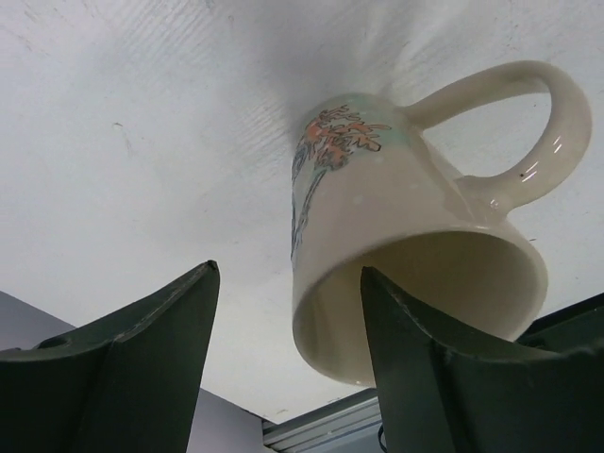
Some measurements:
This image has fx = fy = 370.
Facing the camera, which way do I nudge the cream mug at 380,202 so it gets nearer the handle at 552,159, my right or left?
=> left
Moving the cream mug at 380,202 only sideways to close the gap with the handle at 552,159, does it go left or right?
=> right
